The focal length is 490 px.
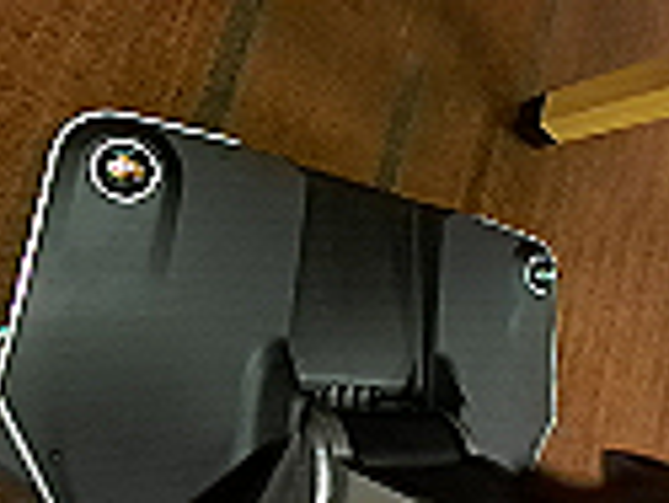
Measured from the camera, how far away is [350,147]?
0.865 m

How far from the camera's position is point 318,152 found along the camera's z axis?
835mm

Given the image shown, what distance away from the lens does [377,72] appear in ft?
2.924

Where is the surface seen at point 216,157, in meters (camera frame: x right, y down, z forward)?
(-0.111, -0.089, 0.470)

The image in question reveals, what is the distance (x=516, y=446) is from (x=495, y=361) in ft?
0.401

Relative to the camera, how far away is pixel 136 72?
2.292 feet

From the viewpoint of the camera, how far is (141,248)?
17.22 inches

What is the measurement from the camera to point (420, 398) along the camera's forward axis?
576mm

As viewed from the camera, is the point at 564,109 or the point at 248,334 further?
the point at 564,109

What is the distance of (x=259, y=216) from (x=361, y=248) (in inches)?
5.72

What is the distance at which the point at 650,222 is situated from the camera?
4.330ft

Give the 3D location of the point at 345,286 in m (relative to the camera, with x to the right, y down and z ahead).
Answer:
(0.013, 0.040, 0.558)

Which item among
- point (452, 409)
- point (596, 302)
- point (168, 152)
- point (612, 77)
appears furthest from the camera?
point (596, 302)

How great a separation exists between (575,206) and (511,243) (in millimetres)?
632

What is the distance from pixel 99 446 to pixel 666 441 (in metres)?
1.557

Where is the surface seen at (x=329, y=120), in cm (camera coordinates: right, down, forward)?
(-0.8, -22.8, 84.5)

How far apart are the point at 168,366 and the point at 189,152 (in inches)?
7.68

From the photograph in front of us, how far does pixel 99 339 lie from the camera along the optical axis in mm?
422

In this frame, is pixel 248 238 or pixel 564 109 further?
pixel 564 109

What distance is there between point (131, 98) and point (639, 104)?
2.750ft

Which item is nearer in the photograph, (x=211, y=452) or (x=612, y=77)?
(x=211, y=452)

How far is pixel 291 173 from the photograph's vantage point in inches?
19.78

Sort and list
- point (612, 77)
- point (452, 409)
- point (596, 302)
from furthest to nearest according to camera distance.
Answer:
point (596, 302) > point (612, 77) > point (452, 409)
